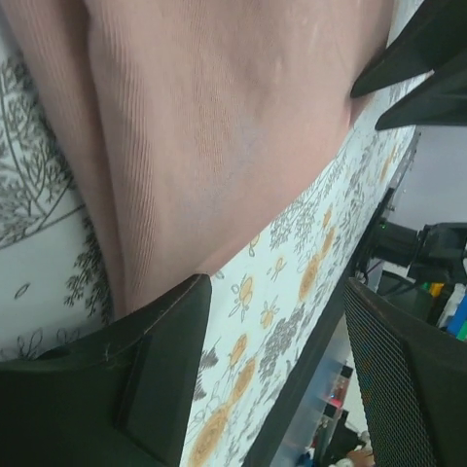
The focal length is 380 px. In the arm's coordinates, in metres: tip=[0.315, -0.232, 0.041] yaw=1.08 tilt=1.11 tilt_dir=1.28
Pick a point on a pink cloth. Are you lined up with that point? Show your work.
Pink cloth: pixel (197, 112)
Going straight down, the gripper lands at: (214, 260)
Offset right in the image ≈ 0.001 m
Offset up in the image ≈ 0.064 m
Image right, in the arm's axes = (cos(yaw), sin(yaw)) = (cos(1.08), sin(1.08)) = (0.471, 0.882)
Image up, in the arm's axes = (-sin(yaw), cos(yaw)) = (-0.882, 0.471)
Move = offset right * image right + offset up * image up = 0.001 * (0.471, 0.882) + 0.064 * (-0.882, 0.471) = (-0.056, 0.031) m
New position = tip + move = (0.315, -0.232) + (-0.056, 0.031) = (0.259, -0.201) m
Distance to move = sqrt((-0.056)^2 + 0.031^2) = 0.064 m
Lined up (within 0.02 m)? 0.064 >= 0.02, so no
